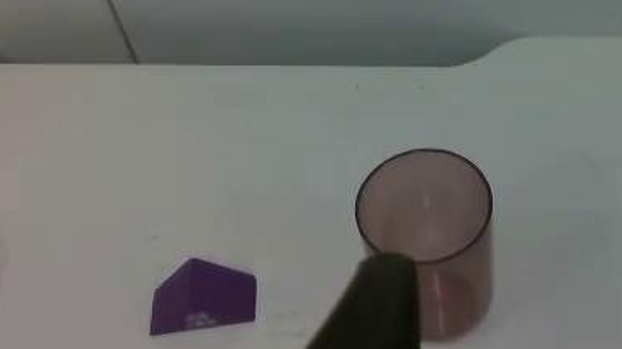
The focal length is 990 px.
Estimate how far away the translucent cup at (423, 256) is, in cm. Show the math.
Real span ≈ 10.4 cm
Edge pixels: (423, 149), (423, 338)
Span in pixels = 338 - 149 = 189 px
Depth = focal length * real span / span in pixels = 990 * 10.4 / 189 = 54.5 cm
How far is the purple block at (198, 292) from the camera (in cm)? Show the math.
Real span ≈ 5.7 cm
Edge pixels: (155, 299), (255, 285)
Span in pixels = sqrt((255 - 155)^2 + (299 - 285)^2) = 101 px
Depth = focal length * real span / span in pixels = 990 * 5.7 / 101 = 55.9 cm
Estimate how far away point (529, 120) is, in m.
0.66
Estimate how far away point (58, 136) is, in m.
0.68
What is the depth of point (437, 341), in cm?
55.0
